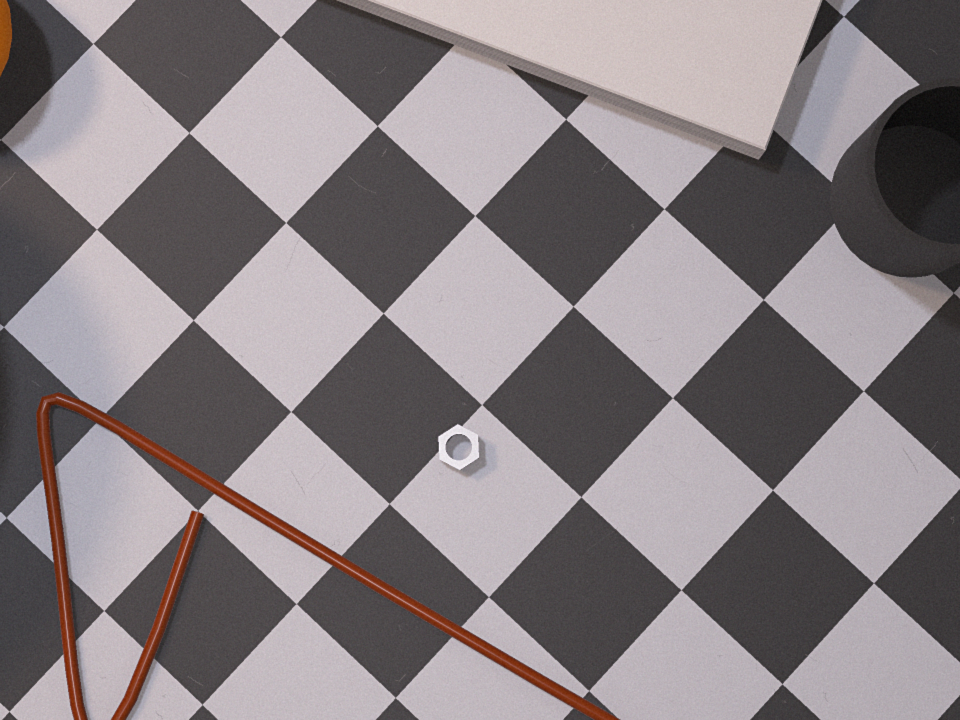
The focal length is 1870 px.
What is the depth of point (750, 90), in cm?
75.6
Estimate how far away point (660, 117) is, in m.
0.768
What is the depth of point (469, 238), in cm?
77.4
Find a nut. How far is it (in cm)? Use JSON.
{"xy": [444, 441], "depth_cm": 75.8}
